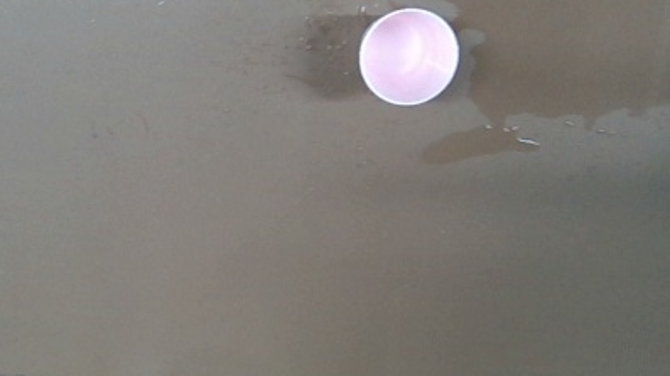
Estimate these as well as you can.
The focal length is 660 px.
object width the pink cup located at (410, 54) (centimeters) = 8
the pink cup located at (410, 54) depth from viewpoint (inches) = 22
